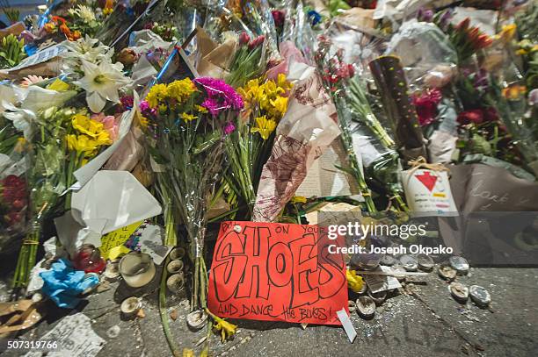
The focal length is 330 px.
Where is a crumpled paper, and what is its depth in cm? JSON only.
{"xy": [296, 140], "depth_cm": 71.9}
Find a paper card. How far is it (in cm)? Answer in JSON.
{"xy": [276, 274], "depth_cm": 67.0}
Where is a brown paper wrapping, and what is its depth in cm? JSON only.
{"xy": [214, 55], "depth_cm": 85.3}
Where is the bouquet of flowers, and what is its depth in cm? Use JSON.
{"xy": [190, 156], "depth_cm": 68.5}
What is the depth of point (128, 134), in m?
0.77
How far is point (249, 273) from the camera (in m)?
0.67
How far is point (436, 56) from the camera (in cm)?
105.7
